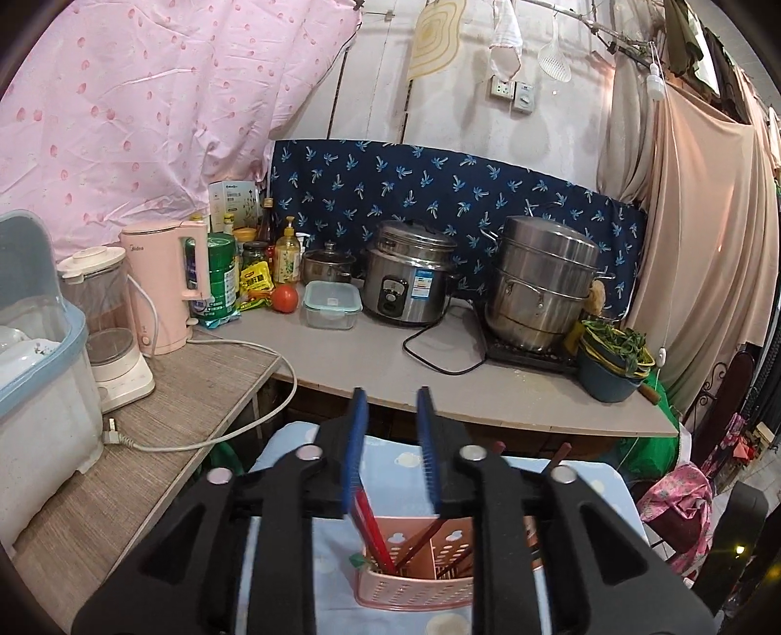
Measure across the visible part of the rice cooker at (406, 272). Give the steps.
Real size ≈ 24.5 cm
Edges: (367, 266), (454, 280)
Size in pixels = sqrt((454 - 367)^2 + (280 - 266)^2) = 88 px
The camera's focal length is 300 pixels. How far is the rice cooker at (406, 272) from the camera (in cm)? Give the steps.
Distance = focal length * real size / size in pixels = 300 * 24.5 / 88 = 83.5 cm
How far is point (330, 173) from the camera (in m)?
0.966
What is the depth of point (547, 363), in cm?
70.5
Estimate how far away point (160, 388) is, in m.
0.383
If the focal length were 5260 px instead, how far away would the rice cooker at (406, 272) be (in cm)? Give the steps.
Distance = focal length * real size / size in pixels = 5260 * 24.5 / 88 = 1464.4 cm
